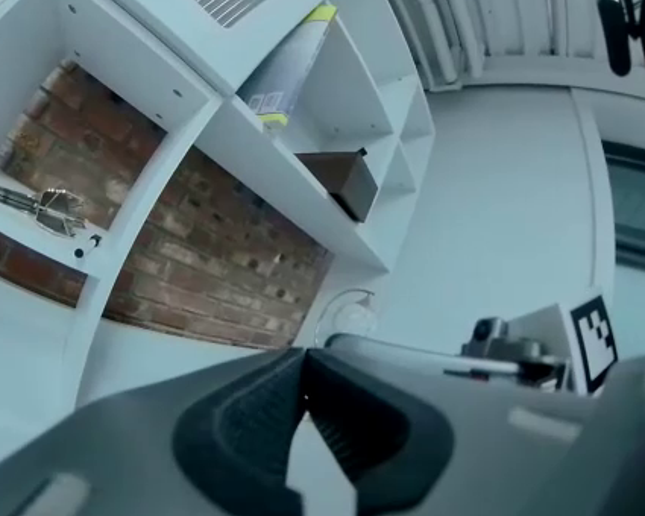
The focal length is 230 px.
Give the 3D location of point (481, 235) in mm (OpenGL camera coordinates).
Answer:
(723, 86, -938)

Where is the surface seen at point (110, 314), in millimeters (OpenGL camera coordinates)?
(-498, -150, -412)

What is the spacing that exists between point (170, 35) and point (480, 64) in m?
1.554

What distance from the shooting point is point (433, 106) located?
1313 millimetres

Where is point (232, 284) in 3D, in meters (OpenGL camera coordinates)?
(-0.271, -0.085, -0.666)

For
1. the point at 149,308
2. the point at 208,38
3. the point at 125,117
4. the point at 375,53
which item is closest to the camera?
the point at 208,38

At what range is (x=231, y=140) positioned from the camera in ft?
1.107

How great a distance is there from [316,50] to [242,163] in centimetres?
25.1

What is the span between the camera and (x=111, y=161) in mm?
336

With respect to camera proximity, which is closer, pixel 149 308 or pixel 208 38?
pixel 208 38

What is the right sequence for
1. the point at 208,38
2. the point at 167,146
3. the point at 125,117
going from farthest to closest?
the point at 125,117 → the point at 167,146 → the point at 208,38

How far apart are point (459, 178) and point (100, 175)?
1.418 meters

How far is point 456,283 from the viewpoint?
93.6 cm

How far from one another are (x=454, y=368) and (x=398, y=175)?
0.777 metres

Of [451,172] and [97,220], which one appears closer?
[97,220]

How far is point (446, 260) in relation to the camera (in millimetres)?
988

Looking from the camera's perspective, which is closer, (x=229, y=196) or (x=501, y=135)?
(x=229, y=196)

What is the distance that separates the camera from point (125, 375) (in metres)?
0.325

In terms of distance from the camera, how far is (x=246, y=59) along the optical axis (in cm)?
21.5

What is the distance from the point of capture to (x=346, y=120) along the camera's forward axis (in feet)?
1.992

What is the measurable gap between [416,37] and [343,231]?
1298 mm

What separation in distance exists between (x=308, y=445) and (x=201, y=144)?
0.720m

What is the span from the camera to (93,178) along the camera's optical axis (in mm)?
318
